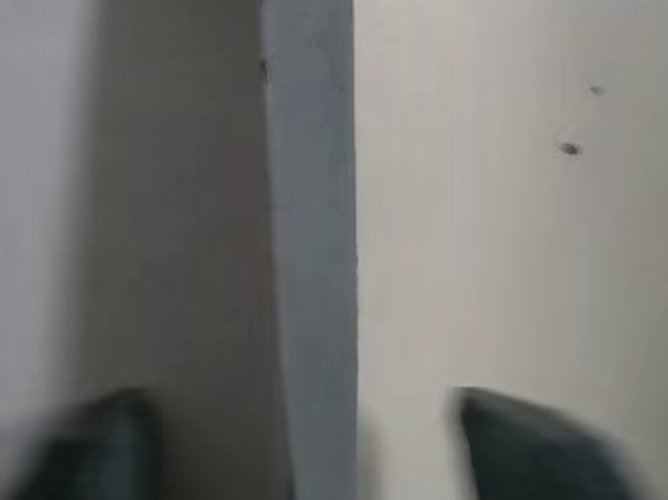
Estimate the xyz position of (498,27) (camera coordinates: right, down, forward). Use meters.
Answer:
(0.029, -0.040, 0.153)

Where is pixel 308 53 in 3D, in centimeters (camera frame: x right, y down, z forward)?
(-0.4, -2.5, 10.7)

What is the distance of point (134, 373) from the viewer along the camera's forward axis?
4.03 inches

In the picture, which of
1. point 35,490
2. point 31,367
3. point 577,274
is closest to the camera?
point 35,490

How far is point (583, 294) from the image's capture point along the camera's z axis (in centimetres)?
13.7

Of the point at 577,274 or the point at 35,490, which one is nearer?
the point at 35,490

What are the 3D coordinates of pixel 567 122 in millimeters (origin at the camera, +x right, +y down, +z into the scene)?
(41, -22, 150)

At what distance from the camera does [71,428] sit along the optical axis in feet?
0.30

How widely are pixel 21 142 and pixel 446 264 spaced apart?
66 millimetres

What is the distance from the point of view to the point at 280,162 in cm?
10.2

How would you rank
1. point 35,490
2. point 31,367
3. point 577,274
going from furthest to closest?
1. point 577,274
2. point 31,367
3. point 35,490

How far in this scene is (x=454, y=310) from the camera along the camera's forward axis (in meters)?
0.12

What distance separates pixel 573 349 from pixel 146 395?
0.07 meters

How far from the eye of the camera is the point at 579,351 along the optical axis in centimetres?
13.2

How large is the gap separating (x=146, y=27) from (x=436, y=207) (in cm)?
5.3

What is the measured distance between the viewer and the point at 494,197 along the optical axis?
13.9 cm

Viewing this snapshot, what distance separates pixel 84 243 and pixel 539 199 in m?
0.08

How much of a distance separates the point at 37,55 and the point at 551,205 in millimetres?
87

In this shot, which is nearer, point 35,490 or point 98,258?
point 35,490

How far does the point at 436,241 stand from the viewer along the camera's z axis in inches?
5.10

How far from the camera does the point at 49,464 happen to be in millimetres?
81

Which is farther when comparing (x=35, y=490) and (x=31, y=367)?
(x=31, y=367)

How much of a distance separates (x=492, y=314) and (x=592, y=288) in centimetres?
2.1
